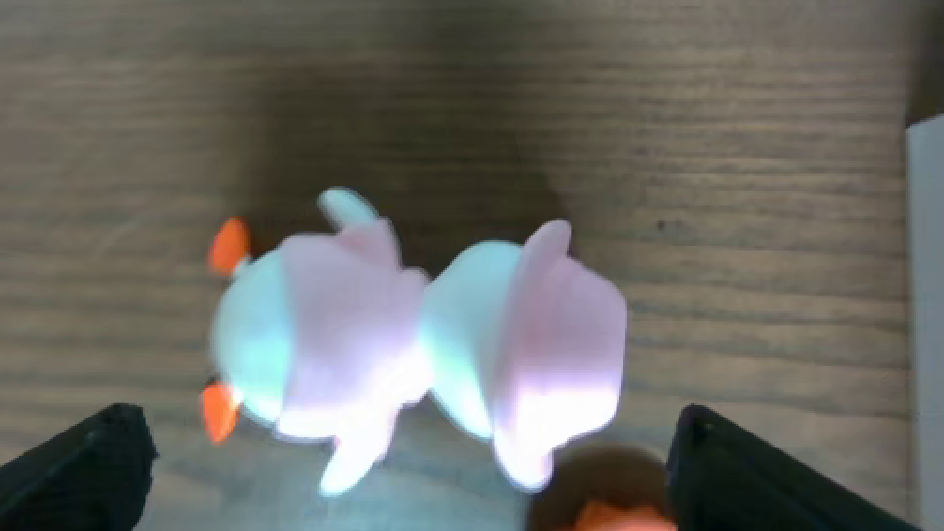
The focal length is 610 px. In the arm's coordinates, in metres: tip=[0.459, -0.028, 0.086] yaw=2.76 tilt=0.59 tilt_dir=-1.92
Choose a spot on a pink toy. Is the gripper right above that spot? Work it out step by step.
Pink toy: at (342, 334)
Where the gripper would land: (398, 390)
Offset right in the image ≈ -0.014 m
Offset up in the image ≈ 0.014 m
Image right, in the arm's axes = (cos(yaw), sin(yaw)) = (cos(2.76), sin(2.76)) = (-0.928, 0.372)
Image up, in the arm's axes = (-sin(yaw), cos(yaw)) = (-0.372, -0.928)
Move = offset right · image right + offset up · image up = -0.014 · (-0.928, 0.372) + 0.014 · (-0.372, -0.928) = (0.008, -0.018) m
New position = tip + move = (0.459, -0.028) + (0.008, -0.018) = (0.467, -0.046) m
Distance to move = √(0.008² + (-0.018)²) = 0.01970 m
Lined up (within 0.02 m)? 0.01970 < 0.02, so yes
